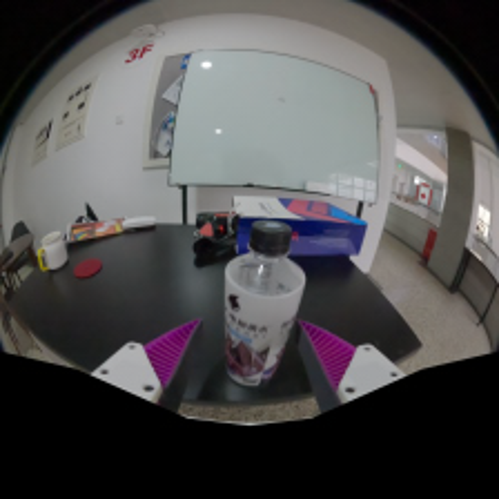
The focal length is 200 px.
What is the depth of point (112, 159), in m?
1.138
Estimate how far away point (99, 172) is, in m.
1.157
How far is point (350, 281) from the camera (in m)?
0.428
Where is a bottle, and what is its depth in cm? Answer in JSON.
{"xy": [263, 290], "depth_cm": 13.5}
